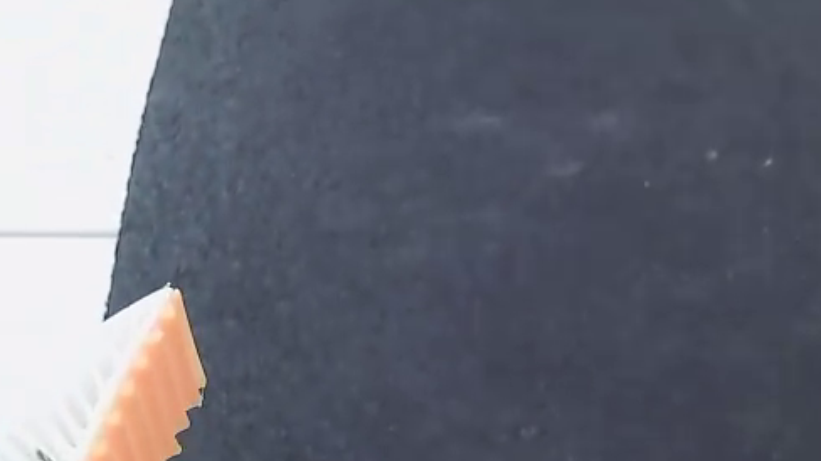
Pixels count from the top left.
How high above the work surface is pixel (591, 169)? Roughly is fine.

0 millimeters.

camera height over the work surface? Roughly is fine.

371 millimeters.

